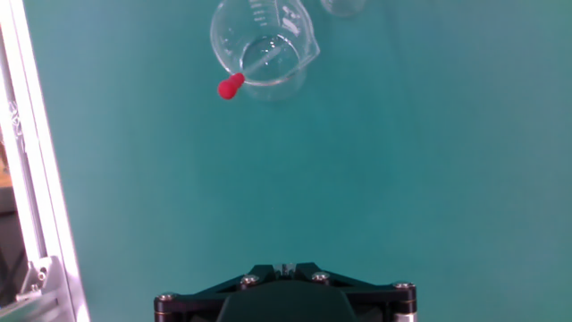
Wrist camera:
What's the length of the vector from pixel (x=108, y=149) to the aluminium rail located at (x=31, y=206)? Tell me briefly. About 0.110 m, straight-line.
what depth is pixel (x=122, y=98) at
Tell me briefly. Roughly 0.457 m.
Camera distance of pixel (x=183, y=87)? Tell me briefly. Looks like 0.455 m.
For this image, determine the depth of the aluminium rail located at (x=31, y=206). Answer in a sentence. I'd estimate 0.461 m.
Looking at this photo, what's the depth of pixel (x=547, y=233)? Tell me briefly. Looks like 0.442 m.
What distance separates pixel (x=501, y=275) from the camera? Tell me briefly. 0.444 m.
What distance separates pixel (x=481, y=184) from the camera? Tell me briefly. 0.444 m from the camera.
